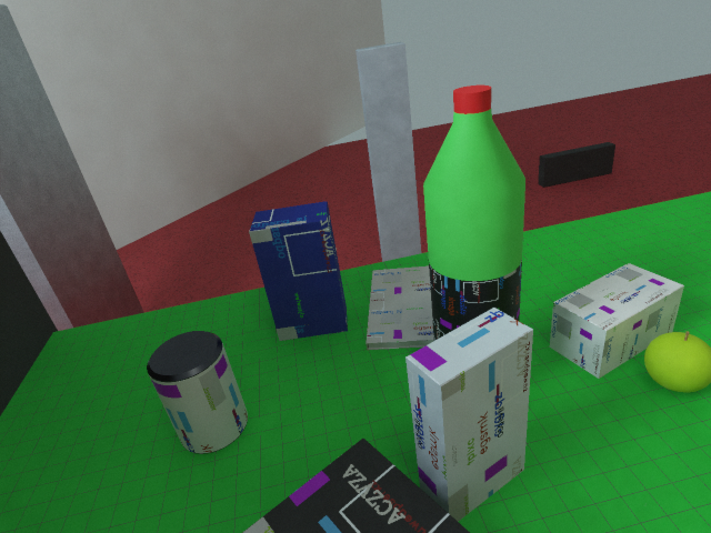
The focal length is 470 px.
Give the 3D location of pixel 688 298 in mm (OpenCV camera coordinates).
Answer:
(423, 40, 598)

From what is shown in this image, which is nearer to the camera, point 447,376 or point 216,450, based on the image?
point 447,376

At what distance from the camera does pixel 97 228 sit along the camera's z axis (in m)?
1.734

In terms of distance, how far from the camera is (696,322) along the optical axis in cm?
55.8

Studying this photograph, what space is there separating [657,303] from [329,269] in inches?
14.41

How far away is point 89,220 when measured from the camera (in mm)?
1684

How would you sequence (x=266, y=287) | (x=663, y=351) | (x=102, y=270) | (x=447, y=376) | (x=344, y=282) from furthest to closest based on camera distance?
(x=102, y=270) → (x=344, y=282) → (x=266, y=287) → (x=663, y=351) → (x=447, y=376)

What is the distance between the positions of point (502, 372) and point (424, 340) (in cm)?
23.9

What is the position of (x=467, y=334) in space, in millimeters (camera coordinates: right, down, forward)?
(83, 51, 348)

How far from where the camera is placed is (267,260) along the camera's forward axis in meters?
0.574

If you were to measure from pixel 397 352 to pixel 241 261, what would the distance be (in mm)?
2323

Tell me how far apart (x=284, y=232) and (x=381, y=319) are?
178 mm

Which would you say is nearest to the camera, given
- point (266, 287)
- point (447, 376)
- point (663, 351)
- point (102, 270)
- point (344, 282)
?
point (447, 376)

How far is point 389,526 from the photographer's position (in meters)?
0.340

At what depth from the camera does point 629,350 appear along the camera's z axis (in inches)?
20.18

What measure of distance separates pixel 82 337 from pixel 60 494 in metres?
0.296

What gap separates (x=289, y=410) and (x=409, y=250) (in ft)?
5.205

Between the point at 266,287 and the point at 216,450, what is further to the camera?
the point at 266,287

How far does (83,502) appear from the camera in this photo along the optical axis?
0.460m

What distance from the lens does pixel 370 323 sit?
0.625m

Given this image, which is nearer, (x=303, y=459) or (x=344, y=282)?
(x=303, y=459)

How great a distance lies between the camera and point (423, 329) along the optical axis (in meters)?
0.600

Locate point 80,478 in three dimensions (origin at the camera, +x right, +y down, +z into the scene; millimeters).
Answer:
(-284, 219, 486)
